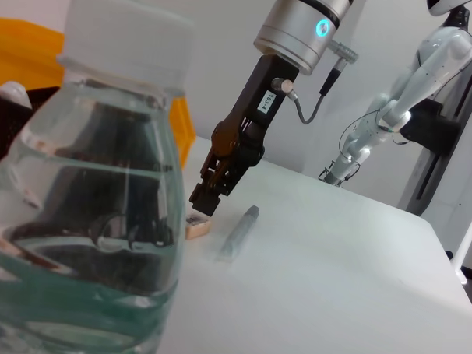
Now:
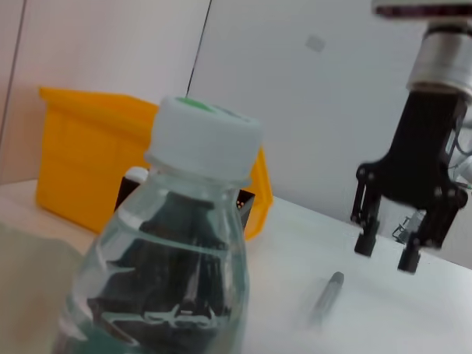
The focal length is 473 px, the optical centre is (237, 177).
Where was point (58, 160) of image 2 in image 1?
out of view
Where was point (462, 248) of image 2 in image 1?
[381, 188]
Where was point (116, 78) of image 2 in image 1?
out of view
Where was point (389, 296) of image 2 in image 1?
[302, 227]
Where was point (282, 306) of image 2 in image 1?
[194, 239]
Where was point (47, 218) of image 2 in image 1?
out of view
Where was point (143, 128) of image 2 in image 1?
[36, 50]
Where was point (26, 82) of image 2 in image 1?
out of view
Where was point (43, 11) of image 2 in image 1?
out of view
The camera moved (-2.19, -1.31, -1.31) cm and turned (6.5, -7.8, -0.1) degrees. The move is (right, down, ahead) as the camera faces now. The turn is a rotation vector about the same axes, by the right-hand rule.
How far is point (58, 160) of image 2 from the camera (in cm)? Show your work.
Same point in image 1: out of view, so can't triangulate
Depth ≈ 45.0 cm
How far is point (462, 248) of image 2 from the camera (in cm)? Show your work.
Same point in image 1: (381, 188)
Lens distortion: small
Without the rotation = (381, 188) rotated by (-6.5, 7.8, 0.1) degrees = (457, 245)
Disparity in x = 457 - 462 = -5 px, too small to triangulate
Depth ≈ 225.1 cm
